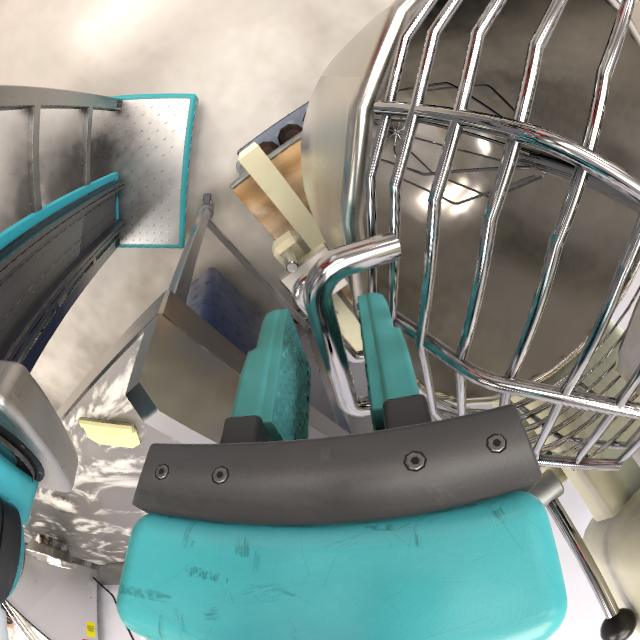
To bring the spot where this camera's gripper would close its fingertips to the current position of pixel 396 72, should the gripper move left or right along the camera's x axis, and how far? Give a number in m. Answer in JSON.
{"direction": "right", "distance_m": 0.023}

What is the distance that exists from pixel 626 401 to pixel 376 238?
0.10 m

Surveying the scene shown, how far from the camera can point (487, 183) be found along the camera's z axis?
1.427ft

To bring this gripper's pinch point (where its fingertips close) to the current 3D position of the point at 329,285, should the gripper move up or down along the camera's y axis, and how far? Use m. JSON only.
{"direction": "up", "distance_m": 0.018}

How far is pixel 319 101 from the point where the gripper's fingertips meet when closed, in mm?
188

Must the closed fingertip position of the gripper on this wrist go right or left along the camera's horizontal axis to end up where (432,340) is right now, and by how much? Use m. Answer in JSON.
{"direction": "right", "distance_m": 0.038}

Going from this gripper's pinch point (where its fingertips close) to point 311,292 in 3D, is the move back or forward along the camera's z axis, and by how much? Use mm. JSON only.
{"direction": "back", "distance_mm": 32}

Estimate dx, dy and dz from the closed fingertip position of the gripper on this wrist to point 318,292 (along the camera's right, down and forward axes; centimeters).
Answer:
(-0.5, -1.6, -3.3)

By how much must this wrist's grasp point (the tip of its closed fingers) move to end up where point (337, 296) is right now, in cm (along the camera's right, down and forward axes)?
(1.5, -3.4, 22.0)

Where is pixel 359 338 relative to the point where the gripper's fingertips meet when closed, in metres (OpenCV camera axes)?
(0.046, 0.017, 0.265)

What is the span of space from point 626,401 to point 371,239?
105 millimetres

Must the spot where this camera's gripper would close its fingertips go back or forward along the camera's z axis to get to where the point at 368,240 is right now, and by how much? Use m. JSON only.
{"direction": "back", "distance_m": 0.035}

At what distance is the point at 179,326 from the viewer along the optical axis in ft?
1.34

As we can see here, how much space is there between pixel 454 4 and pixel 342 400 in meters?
0.16

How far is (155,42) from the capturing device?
26.55 inches

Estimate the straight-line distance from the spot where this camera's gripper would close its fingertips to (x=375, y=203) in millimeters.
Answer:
58

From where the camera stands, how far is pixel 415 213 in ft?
1.57

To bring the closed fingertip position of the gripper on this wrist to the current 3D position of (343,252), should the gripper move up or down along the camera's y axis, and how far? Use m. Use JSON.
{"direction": "up", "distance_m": 0.028}

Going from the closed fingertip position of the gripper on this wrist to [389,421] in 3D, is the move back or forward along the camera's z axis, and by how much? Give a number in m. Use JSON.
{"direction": "back", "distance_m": 0.060}

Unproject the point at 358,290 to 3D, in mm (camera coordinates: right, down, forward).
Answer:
(20, -15, 158)
